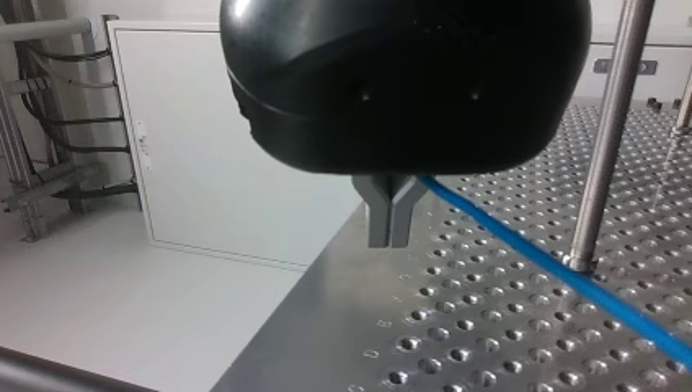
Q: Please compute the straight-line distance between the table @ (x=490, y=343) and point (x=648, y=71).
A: 3.4 ft
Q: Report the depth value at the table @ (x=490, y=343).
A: 0.7 ft
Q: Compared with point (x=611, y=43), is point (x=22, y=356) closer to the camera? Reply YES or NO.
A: YES
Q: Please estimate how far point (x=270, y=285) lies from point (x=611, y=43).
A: 3.4 ft
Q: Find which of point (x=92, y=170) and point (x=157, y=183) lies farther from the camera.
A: point (x=92, y=170)
